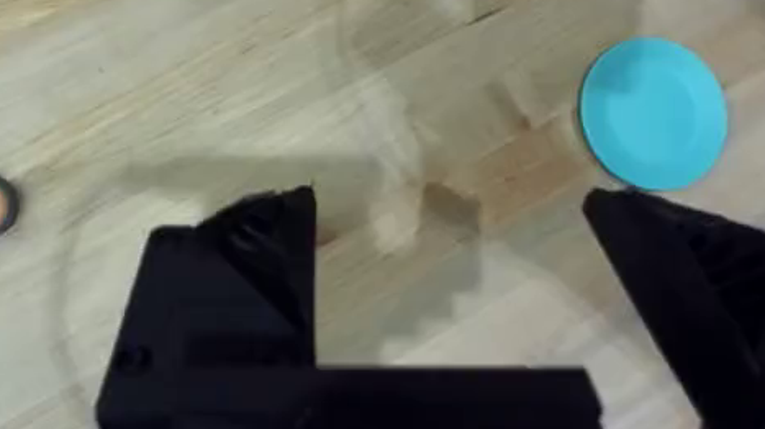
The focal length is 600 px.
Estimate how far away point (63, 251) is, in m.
0.39
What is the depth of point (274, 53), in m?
0.42
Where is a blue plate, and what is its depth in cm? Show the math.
Location: (654, 112)
Edge pixels: (580, 113), (726, 113)
Apparent span = 726 - 580 = 146 px
Physical span ≈ 11.4 cm
Depth = focal length · physical span / apparent span = 600 · 11.4 / 146 = 46.8 cm
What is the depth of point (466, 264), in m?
0.42
